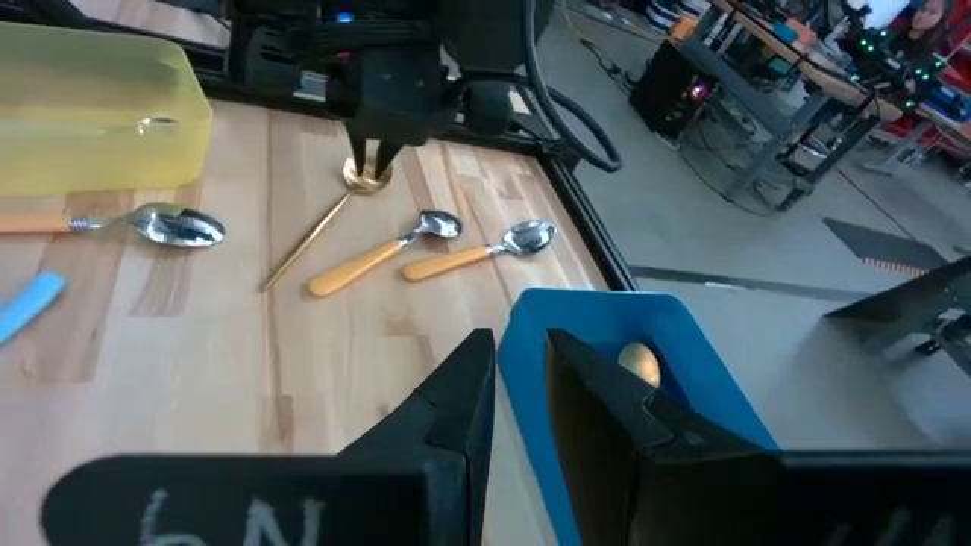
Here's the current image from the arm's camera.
Query: Which side of the fingers is the blue bin @ (612, 319) on, and how far over in centimetres? Just the number. Use signs: + is left.
Result: -10.9
Query: how much further forward from the gripper tips to the blue bin @ (612, 319)
Measure in centimetres. Just the number.
Result: 31.9
